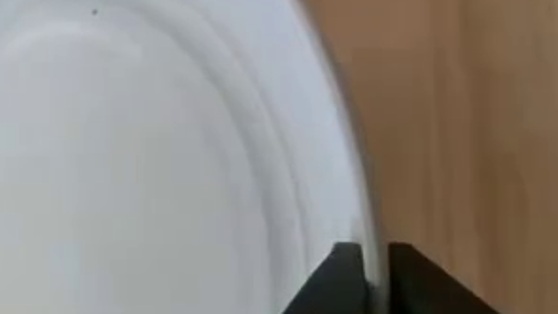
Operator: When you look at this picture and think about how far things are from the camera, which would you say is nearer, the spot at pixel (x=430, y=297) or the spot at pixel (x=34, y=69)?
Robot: The spot at pixel (x=430, y=297).
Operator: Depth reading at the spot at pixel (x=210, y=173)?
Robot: 13.5 centimeters.
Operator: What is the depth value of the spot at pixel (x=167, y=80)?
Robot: 14.0 centimeters.
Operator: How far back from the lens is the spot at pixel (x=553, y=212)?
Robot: 16.7 centimeters.
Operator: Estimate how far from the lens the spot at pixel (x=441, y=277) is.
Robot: 8.8 centimeters.
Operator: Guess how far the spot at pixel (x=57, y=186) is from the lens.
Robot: 15.9 centimeters.
